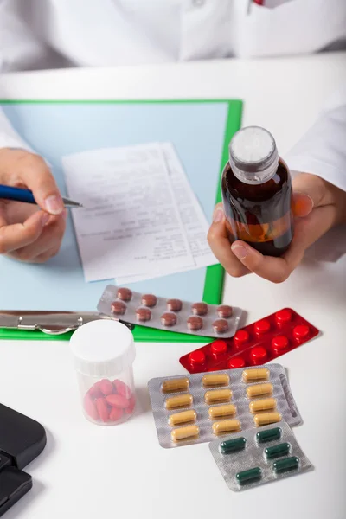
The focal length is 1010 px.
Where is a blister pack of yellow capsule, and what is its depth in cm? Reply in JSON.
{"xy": [221, 404], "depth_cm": 71.2}
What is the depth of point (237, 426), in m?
0.69
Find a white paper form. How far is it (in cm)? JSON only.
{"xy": [187, 215], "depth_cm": 89.4}
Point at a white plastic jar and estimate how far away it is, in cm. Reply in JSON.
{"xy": [105, 370], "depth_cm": 67.8}
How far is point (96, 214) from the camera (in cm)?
90.5
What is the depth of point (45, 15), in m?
1.09
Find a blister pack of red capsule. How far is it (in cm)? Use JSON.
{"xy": [252, 344], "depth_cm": 75.7}
